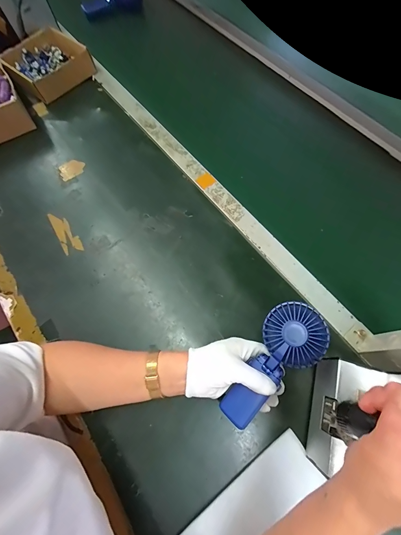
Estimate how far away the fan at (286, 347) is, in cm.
34.3
